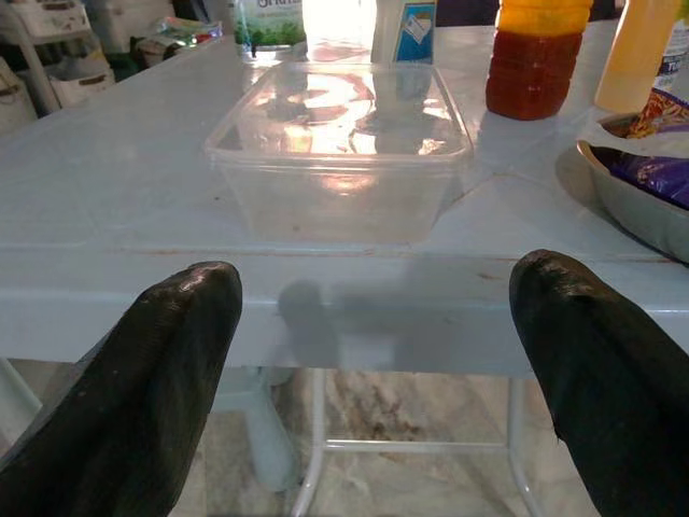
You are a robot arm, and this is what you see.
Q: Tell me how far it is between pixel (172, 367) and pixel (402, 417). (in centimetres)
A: Around 96.6 centimetres.
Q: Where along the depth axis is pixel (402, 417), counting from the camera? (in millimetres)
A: Around 960 millimetres.
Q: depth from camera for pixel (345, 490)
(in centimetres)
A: Around 84.2 centimetres.
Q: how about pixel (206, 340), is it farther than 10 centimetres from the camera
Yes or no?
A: No.
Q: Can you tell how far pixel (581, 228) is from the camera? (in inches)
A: Around 8.5 inches.
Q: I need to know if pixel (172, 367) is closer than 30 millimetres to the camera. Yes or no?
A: No.
